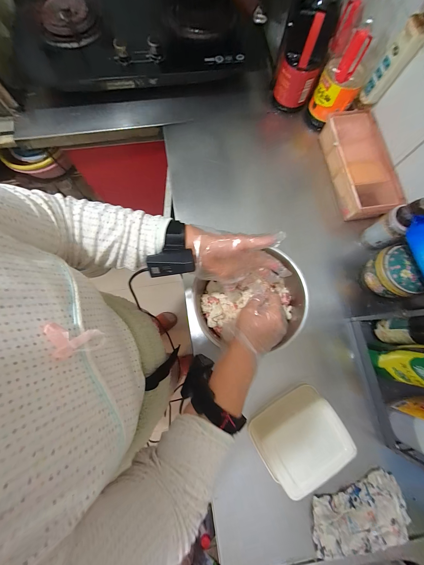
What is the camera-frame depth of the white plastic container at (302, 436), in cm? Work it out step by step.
Edges: (271, 402), (329, 479)
Real size across the line of sight ≈ 20.8 cm
Size in the image = √((329 − 271)² + (479 − 402)²) = 96 px
Focal length ≈ 220 px
Depth = focal length × real size ÷ size in the image = 220 × 20.8 ÷ 96 = 47.7 cm
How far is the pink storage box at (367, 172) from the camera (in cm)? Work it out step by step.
Edges: (338, 113), (376, 217)
Real size across the line of sight ≈ 31.9 cm
Size in the image = √((376 − 338)² + (217 − 113)²) = 111 px
Depth = focal length × real size ÷ size in the image = 220 × 31.9 ÷ 111 = 63.2 cm
